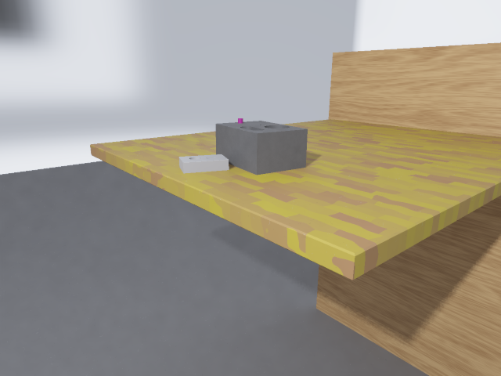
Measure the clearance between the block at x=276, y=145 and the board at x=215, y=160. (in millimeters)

13 millimetres.

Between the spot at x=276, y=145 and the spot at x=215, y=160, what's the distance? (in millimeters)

113 millimetres.

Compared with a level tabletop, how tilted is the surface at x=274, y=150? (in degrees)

90°.

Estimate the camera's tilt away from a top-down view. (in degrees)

73°.

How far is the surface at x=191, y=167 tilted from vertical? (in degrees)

0°.

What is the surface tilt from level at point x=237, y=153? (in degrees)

90°.

